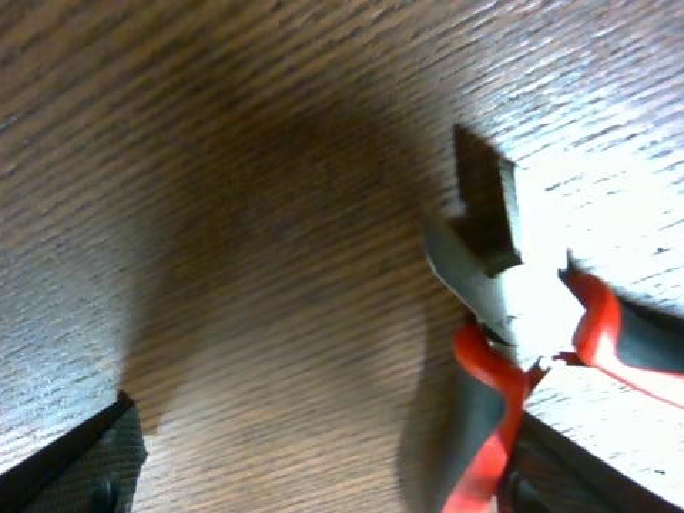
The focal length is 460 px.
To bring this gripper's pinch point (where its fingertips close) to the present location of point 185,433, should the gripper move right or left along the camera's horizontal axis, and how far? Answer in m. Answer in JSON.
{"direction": "left", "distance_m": 0.027}

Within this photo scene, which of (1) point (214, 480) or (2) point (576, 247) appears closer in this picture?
(2) point (576, 247)

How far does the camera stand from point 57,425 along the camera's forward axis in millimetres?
94

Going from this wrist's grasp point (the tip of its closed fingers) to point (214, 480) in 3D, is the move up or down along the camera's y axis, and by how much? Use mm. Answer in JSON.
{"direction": "down", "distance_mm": 18}

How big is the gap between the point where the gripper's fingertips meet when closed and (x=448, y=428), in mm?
30

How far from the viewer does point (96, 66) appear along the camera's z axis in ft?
0.195

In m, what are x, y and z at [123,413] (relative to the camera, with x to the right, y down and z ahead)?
(-0.041, 0.030, 0.084)

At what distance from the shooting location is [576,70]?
64mm

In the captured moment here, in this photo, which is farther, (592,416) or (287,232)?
(592,416)

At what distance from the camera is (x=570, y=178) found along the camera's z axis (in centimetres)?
7.2

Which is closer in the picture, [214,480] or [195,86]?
[195,86]

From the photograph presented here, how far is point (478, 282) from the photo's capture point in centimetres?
6.9

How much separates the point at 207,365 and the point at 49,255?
3.4 centimetres

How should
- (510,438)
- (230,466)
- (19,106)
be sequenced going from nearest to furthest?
(19,106), (510,438), (230,466)

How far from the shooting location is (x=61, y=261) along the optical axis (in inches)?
2.92

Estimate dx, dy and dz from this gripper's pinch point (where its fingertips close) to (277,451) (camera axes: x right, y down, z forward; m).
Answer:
(-0.007, 0.008, 0.006)

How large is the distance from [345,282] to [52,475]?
0.052m

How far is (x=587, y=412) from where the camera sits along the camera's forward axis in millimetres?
99

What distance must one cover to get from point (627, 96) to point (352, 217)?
41 millimetres

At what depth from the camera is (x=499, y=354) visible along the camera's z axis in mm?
76

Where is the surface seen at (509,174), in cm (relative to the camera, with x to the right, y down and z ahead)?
(2.5, -1.2, 7.0)

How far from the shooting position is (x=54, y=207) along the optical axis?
69mm

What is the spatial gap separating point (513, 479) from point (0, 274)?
3.82 inches

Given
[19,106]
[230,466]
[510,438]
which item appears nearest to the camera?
[19,106]

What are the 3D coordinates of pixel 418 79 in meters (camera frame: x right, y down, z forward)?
(0.010, -0.024, 0.063)
